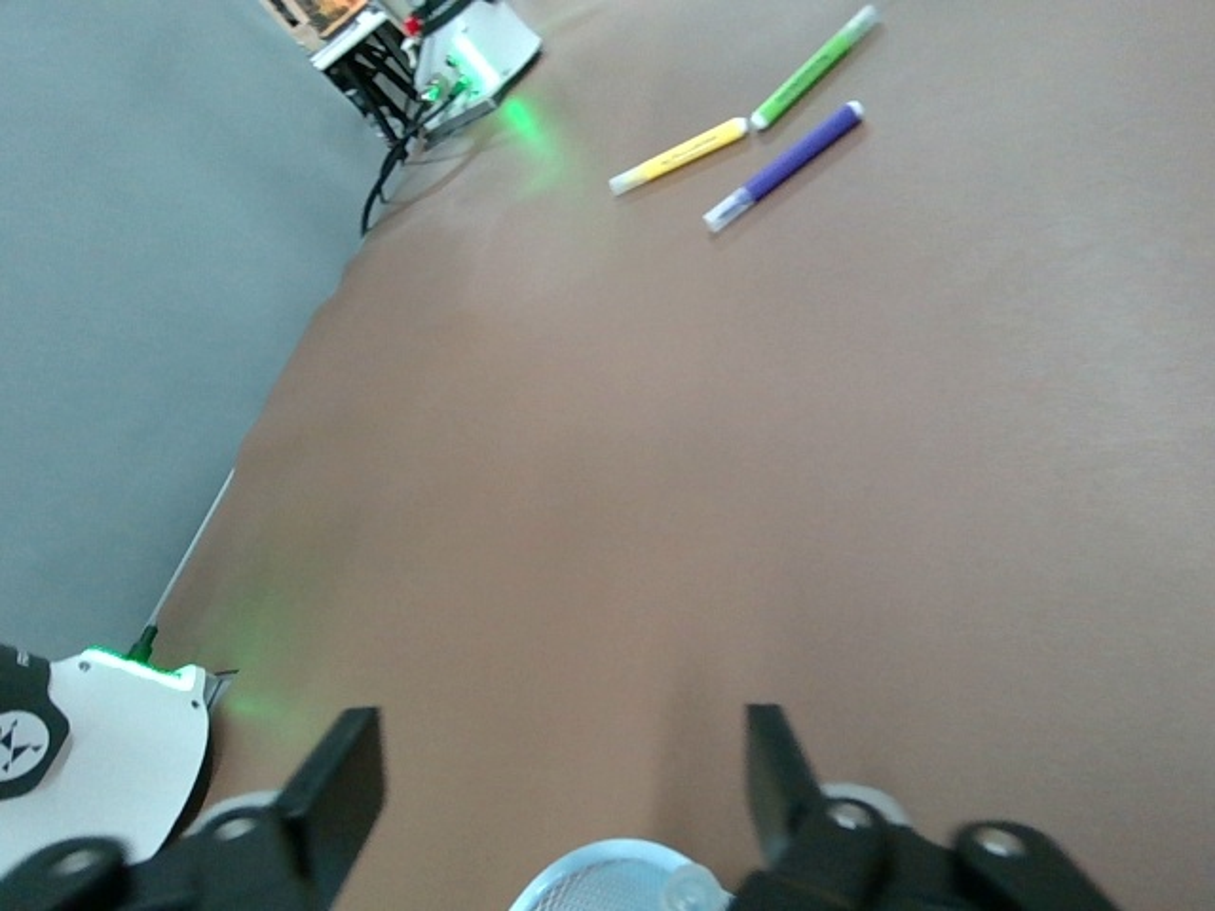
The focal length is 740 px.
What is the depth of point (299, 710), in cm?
49.0
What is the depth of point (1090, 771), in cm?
23.4
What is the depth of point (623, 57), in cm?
88.7
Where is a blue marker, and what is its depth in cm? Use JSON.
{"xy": [845, 118], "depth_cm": 51.6}
